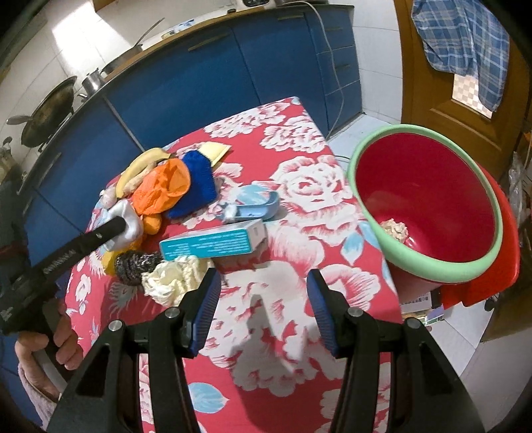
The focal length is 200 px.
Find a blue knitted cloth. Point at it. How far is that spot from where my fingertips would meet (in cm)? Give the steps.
Where the fingertips would meet: pixel (266, 277), depth ≈ 12.9 cm
Blue knitted cloth: pixel (198, 183), depth ≈ 23.7 cm
Forward = object depth - fingertip depth = 23.7 - 12.9 = 10.8 cm
Right of the fingertips ≈ -8.2 cm
Down from the fingertips ≈ -8.1 cm
Straight-line distance = sqrt(forward^2 + right^2 + down^2) = sqrt(10.8^2 + (-8.2)^2 + (-8.1)^2) = 15.8 cm
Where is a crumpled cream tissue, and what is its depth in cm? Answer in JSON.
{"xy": [173, 276], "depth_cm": 15.8}
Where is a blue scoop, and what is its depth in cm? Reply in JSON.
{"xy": [270, 208], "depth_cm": 19.4}
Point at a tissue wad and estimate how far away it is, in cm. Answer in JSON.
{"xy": [394, 230], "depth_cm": 38.3}
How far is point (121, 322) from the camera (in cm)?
6.3
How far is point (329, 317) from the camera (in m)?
0.075
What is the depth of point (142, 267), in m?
0.192
